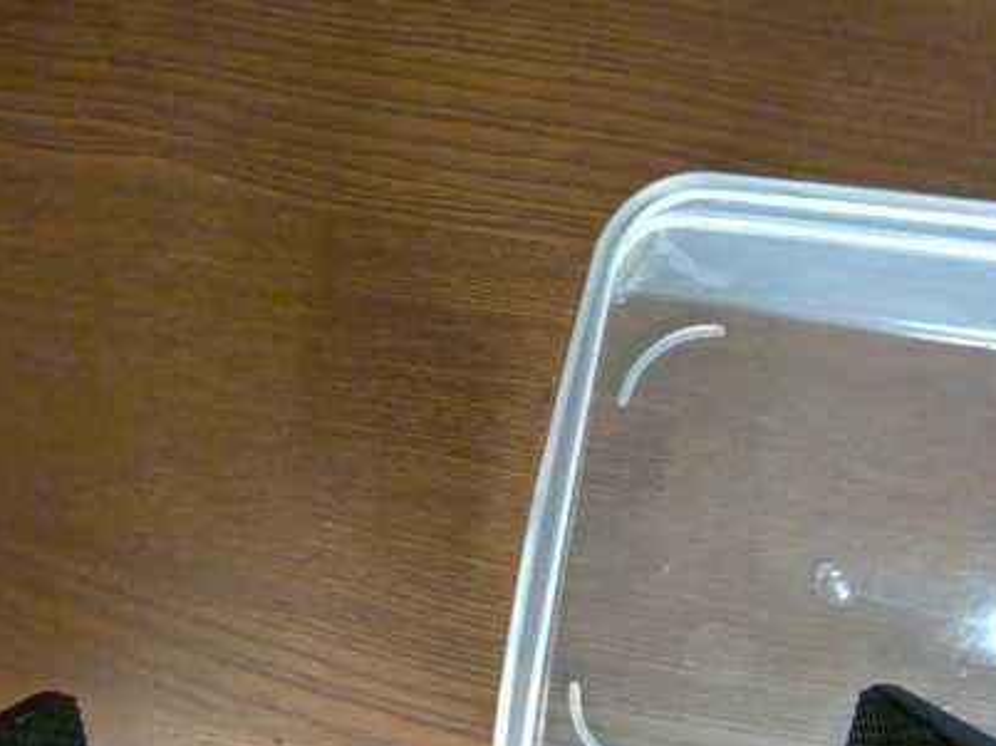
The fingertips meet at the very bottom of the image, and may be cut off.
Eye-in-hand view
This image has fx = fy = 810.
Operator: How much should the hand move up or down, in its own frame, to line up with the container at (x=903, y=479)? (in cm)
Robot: 4.5 down
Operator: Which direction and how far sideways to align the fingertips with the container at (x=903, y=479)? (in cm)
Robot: 13.3 right
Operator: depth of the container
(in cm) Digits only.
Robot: 24.8
